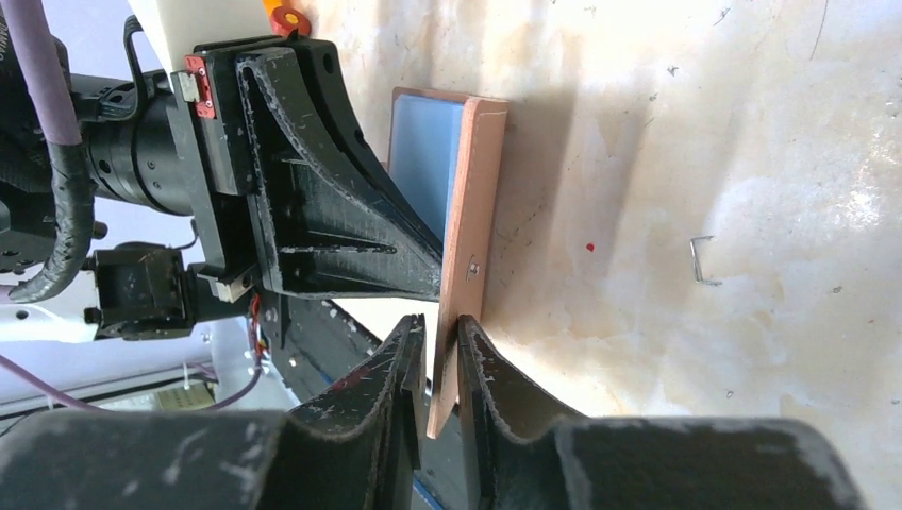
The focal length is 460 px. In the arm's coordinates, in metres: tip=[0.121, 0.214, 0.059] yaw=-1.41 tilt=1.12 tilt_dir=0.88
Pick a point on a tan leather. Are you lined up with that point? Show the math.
Tan leather: at (465, 260)
Spot straight below the gripper: (548, 301)
Offset right in the picture ≈ -0.003 m
Offset up in the picture ≈ 0.019 m
Picture right, in the arm's axes = (cos(yaw), sin(yaw)) = (cos(-1.41), sin(-1.41)) = (0.160, -0.987)
Picture up, in the arm's axes = (-sin(yaw), cos(yaw)) = (0.987, 0.160)
Move = offset right × picture right + offset up × picture up = -0.003 × (0.160, -0.987) + 0.019 × (0.987, 0.160) = (0.018, 0.006) m
Target = tip + move = (0.121, 0.214) + (0.018, 0.006) = (0.139, 0.220) m
Distance to move = √(0.018² + 0.006²) = 0.019 m
Lined up (within 0.02 m)? 0.019 < 0.02, so yes
